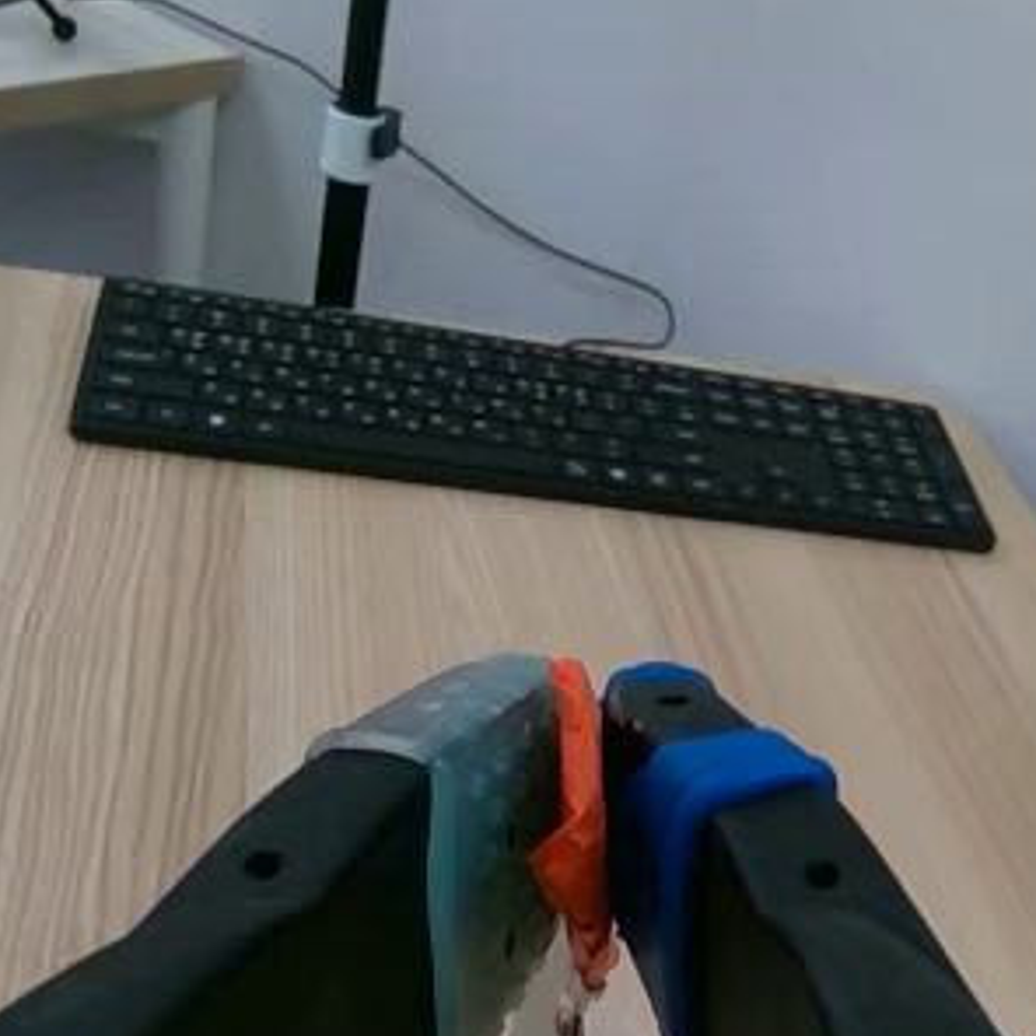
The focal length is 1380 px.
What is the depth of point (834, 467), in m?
0.673
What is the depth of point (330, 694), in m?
0.473
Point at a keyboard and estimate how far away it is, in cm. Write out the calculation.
Pixel: (519, 411)
Endpoints: (81, 357), (966, 470)
Apparent span = √((966 - 81)² + (470 - 357)²) = 892 px
Real span ≈ 41.6 cm
Distance = focal length · real span / apparent span = 1380 · 41.6 / 892 = 64.4 cm
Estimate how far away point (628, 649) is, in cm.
53.8
